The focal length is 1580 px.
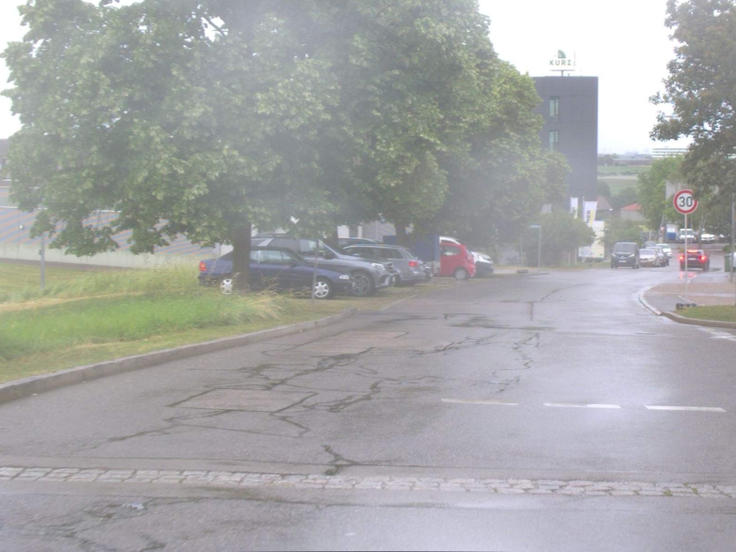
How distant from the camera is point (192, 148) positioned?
29002 millimetres

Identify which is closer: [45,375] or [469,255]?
[45,375]

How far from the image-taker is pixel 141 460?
36.2ft

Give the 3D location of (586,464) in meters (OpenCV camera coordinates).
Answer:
(1.57, 1.35, 11.32)

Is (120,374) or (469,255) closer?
(120,374)

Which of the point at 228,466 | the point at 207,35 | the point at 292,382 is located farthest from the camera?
the point at 207,35

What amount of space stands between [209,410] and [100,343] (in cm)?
605

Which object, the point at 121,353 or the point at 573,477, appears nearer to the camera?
the point at 573,477

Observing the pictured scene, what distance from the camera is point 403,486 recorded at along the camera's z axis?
33.1 ft

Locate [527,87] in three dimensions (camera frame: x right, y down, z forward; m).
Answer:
(7.22, -8.47, 71.17)

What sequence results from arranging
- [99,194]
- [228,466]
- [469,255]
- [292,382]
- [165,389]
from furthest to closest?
1. [469,255]
2. [99,194]
3. [292,382]
4. [165,389]
5. [228,466]

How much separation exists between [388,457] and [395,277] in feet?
108

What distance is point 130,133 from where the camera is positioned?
29.8 meters

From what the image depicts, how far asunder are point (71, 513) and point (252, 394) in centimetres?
630

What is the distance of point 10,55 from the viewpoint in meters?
31.0

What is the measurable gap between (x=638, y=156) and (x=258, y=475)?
29.6 m

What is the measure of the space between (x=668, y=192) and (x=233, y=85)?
1361 cm

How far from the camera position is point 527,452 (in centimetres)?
1190

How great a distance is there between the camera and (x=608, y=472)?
11187 mm

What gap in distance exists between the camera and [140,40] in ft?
101

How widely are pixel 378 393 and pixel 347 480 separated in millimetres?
5515

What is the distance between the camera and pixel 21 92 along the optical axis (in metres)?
32.9

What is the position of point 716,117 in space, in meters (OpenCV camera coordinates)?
(6.83, -3.08, 30.93)
